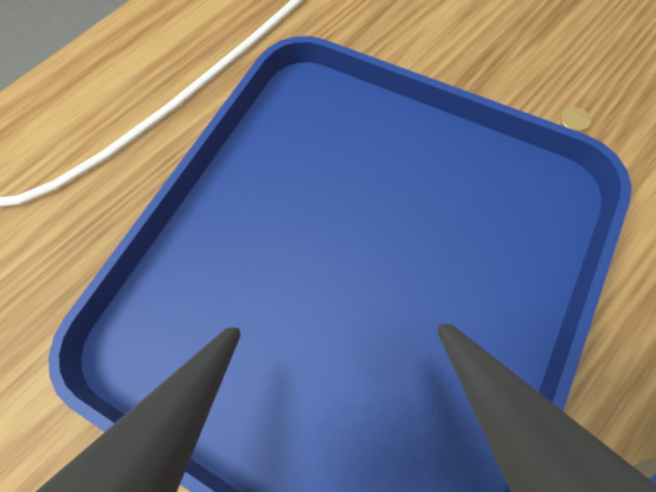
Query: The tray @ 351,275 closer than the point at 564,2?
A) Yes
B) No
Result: A
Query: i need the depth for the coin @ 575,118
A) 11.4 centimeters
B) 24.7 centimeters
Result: B
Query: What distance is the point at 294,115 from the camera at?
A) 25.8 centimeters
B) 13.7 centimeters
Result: A
